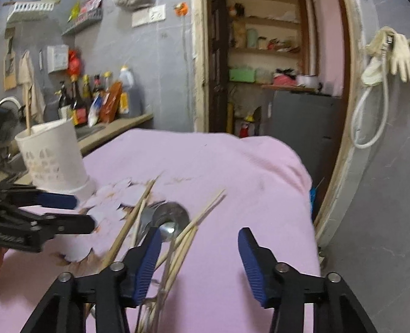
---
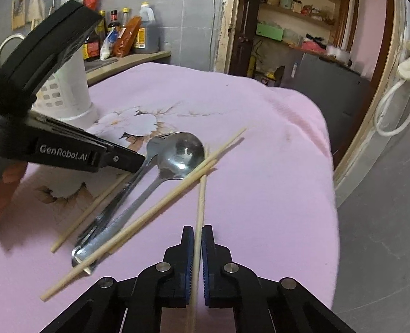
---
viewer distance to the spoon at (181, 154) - 16 cm
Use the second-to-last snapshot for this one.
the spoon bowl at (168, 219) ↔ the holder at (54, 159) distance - 20 cm
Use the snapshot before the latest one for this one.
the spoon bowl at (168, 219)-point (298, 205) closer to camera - the spoon bowl at (168, 219)
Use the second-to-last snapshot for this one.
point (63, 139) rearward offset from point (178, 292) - 8 cm
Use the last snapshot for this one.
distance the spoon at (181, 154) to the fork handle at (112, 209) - 8 cm
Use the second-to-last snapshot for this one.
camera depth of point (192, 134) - 47 cm
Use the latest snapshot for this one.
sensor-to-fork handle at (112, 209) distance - 13 cm
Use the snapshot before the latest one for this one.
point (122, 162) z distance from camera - 35 cm
